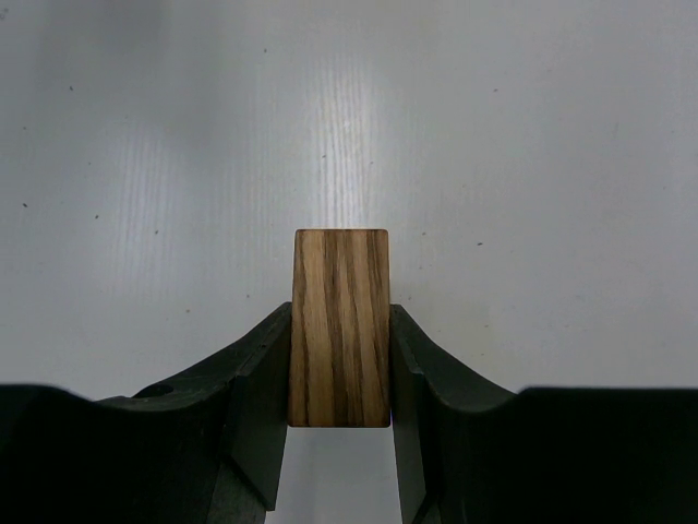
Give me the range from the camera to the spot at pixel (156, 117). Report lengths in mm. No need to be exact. approx. 270 mm
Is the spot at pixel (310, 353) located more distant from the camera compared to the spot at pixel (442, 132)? no
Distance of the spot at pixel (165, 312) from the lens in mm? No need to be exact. approx. 255 mm
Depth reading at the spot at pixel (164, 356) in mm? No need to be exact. approx. 252 mm
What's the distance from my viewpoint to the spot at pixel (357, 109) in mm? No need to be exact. approx. 274 mm
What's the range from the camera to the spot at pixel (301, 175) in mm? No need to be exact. approx. 268 mm
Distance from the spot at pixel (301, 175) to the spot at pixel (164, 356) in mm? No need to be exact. approx. 137 mm
